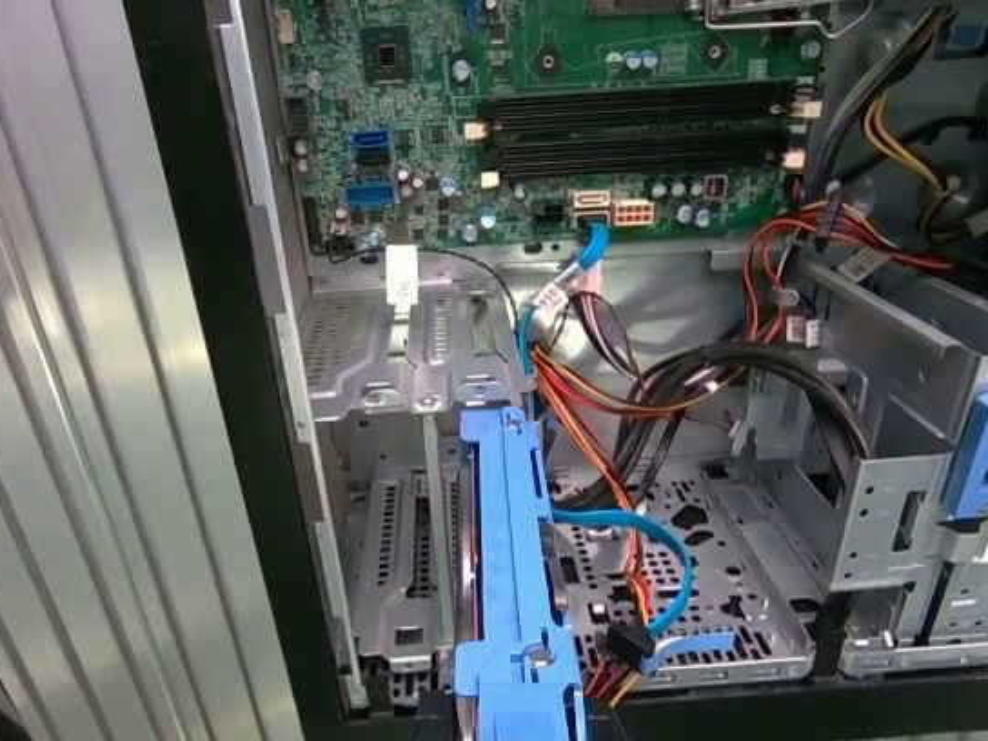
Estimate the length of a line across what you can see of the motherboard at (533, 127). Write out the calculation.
Actual size ≈ 23.8 cm
Edge pixels: (287, 127), (805, 127)
Apparent size = 805 - 287 = 518 px
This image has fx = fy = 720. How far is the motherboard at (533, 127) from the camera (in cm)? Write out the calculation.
Depth = focal length * actual size / apparent size = 720 * 23.8 / 518 = 33.1 cm
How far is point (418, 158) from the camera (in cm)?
33.7
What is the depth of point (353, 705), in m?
0.301
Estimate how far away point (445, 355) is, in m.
0.279
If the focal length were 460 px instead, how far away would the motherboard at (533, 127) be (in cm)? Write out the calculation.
Depth = focal length * actual size / apparent size = 460 * 23.8 / 518 = 21.1 cm
